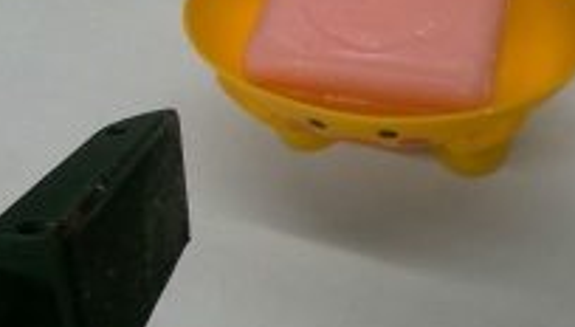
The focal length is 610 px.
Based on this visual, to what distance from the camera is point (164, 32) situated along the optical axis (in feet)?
0.904

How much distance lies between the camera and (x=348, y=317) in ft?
0.664

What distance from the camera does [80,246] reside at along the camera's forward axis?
0.071 meters

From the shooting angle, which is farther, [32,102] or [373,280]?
[32,102]

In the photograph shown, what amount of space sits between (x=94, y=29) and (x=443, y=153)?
6.73 inches

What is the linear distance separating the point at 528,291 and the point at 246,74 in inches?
4.41

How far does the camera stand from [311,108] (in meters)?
0.172

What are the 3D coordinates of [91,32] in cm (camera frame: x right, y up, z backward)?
(-8.7, 6.0, -28.7)

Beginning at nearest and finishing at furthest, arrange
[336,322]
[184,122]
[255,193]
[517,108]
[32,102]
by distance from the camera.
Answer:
[517,108]
[336,322]
[255,193]
[184,122]
[32,102]

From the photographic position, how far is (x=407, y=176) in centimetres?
21.6

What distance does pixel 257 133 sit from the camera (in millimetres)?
240

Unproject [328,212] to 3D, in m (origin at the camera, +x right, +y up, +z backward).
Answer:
(0.015, -0.017, -0.219)

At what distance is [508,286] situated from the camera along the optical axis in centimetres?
19.2

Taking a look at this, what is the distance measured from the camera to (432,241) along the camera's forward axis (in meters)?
0.204

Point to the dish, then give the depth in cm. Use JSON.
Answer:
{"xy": [390, 49], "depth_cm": 17.6}

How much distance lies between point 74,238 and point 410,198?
0.157m

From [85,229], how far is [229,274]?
15.1 centimetres

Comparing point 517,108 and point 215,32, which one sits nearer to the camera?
point 517,108
